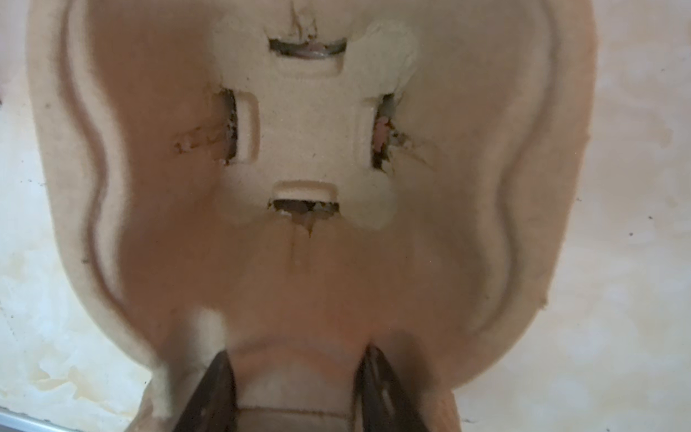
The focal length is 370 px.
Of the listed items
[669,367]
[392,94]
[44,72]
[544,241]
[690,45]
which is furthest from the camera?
[669,367]

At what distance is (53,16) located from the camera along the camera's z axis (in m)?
0.058

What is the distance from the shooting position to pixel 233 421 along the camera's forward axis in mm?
88

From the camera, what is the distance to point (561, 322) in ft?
0.575

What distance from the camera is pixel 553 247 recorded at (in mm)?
83

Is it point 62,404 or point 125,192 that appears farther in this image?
point 62,404

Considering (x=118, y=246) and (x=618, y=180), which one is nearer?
(x=118, y=246)

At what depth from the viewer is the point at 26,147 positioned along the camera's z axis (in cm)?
14.9

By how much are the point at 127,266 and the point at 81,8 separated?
0.175 feet

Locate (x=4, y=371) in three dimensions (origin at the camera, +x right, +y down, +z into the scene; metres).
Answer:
(-0.187, 0.080, 0.196)

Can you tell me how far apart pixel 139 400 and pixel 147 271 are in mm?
146

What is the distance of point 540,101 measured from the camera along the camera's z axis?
0.237 feet

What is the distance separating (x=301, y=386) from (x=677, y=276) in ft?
0.512

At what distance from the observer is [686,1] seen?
0.424ft

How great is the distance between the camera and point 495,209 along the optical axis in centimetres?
8.2

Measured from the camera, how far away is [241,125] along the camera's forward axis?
0.108 m

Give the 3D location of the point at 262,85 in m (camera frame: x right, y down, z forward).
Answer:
(-0.025, -0.036, 0.104)

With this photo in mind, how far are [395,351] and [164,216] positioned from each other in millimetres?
65

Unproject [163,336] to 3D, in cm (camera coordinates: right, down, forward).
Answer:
(-4.5, 2.7, 9.1)

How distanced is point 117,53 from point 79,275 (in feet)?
0.154

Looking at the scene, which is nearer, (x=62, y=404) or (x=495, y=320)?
(x=495, y=320)

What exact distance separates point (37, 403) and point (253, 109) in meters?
0.214

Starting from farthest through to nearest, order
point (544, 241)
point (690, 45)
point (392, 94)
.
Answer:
point (690, 45)
point (392, 94)
point (544, 241)
